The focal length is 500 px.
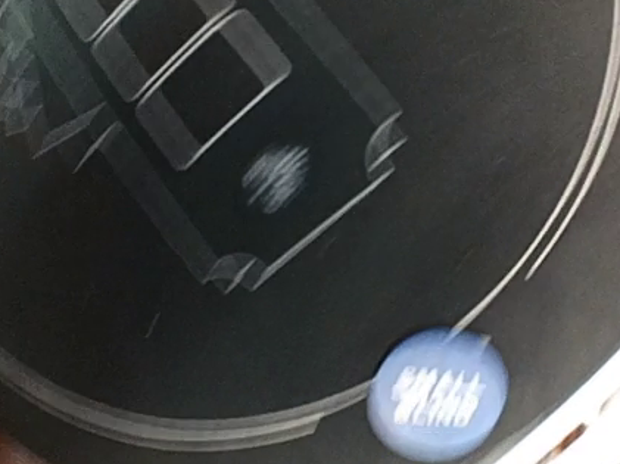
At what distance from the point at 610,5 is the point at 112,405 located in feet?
0.846

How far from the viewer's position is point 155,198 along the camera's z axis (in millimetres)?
184

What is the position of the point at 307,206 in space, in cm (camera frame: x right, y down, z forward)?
(-0.1, -0.9, 17.1)

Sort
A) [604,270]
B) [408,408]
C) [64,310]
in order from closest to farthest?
[604,270], [408,408], [64,310]

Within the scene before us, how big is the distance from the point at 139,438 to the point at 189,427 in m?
0.029

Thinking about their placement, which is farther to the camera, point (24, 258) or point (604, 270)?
point (24, 258)

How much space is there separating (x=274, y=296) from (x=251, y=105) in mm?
69

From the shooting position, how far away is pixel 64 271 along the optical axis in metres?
0.200

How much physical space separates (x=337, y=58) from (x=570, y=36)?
8.0cm

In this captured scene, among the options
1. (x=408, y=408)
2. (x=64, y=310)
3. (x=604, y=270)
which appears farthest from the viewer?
(x=64, y=310)

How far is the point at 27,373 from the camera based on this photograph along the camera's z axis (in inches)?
8.50

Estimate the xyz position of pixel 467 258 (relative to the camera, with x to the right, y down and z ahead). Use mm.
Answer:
(53, 9, 161)

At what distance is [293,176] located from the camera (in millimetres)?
171

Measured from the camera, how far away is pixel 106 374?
0.203m

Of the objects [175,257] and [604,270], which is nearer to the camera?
[604,270]

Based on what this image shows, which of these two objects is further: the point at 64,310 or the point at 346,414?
the point at 64,310

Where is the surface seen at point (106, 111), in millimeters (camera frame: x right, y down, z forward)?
(-82, -48, 185)

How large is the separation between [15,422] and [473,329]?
237mm

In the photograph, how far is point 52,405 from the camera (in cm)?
21.5

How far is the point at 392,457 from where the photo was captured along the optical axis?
7.00 inches

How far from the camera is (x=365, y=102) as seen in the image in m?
0.162

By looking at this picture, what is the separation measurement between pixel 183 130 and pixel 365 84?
69mm

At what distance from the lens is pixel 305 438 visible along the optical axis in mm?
185
